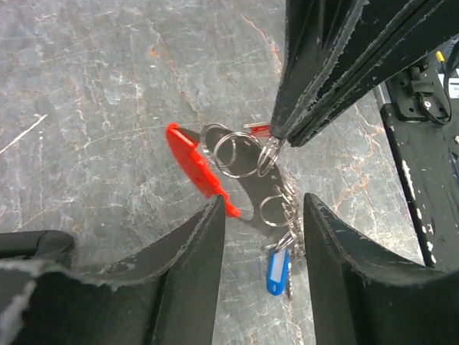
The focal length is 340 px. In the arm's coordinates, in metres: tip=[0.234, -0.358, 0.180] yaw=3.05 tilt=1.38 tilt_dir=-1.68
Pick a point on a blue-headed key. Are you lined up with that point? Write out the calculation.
Blue-headed key: at (276, 270)
Where the gripper would land if lowered vertically: (250, 271)
Error right in the picture ≈ 0.022 m
Error up in the picture ≈ 0.000 m
Picture right, in the arm's axes = (cos(yaw), sin(yaw)) = (cos(3.05), sin(3.05)) = (-0.996, 0.091)
Picture up, in the arm's axes = (-sin(yaw), cos(yaw)) = (-0.091, -0.996)
Move = error right × picture right + error up × picture up = 0.022 × (-0.996, 0.091) + 0.000 × (-0.091, -0.996) = (-0.022, 0.002) m
Target = tip + move = (0.234, -0.358) + (-0.022, 0.002) = (0.212, -0.356) m
Distance to move = √((-0.022)² + 0.002²) = 0.022 m
Lined up (within 0.02 m)? 0.022 ≥ 0.02, so no
